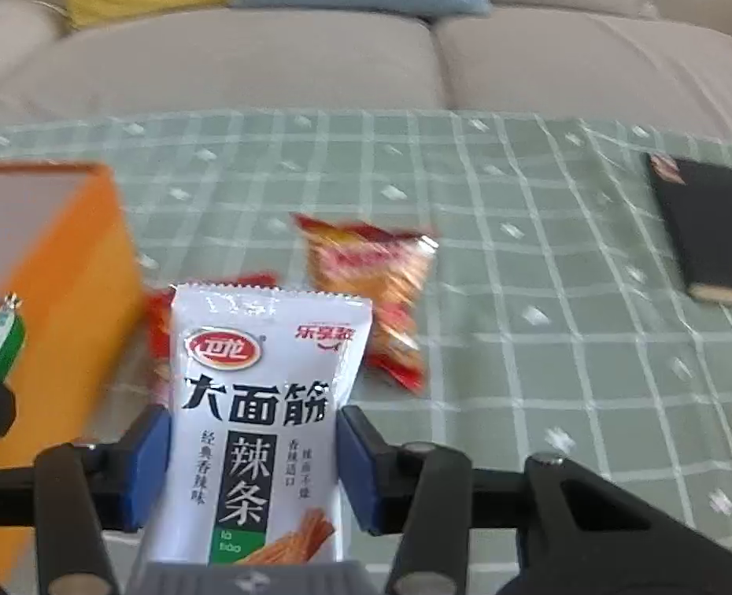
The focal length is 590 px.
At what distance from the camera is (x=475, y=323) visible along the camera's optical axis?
38.2cm

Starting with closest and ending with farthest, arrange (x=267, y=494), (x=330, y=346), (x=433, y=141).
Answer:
(x=267, y=494) → (x=330, y=346) → (x=433, y=141)

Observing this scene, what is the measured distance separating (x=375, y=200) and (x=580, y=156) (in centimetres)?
22.3

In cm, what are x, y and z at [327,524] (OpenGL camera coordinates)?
(-0.8, -5.4, -13.4)

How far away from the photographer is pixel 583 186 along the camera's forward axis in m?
0.509

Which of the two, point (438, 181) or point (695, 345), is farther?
point (438, 181)

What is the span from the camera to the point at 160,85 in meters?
0.681

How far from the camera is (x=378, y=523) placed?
0.098m

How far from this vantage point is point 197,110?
64.5cm

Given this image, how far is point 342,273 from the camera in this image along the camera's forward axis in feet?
1.096

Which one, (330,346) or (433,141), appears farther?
(433,141)

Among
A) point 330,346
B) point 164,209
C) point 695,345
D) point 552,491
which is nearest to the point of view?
point 552,491

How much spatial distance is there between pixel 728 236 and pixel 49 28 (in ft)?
3.951

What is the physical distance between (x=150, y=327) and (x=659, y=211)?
43.6 centimetres

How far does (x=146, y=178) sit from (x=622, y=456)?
471 millimetres

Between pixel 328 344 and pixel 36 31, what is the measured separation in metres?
1.160

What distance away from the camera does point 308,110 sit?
0.639 m

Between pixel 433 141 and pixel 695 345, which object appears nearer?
pixel 695 345

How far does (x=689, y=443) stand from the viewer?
1.014ft

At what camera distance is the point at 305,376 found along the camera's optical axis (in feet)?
0.496

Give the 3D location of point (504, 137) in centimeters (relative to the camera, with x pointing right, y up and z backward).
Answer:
(14.8, 16.2, -58.5)

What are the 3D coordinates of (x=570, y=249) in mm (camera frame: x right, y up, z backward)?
(161, 36, -442)

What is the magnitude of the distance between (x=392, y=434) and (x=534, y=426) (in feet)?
0.270
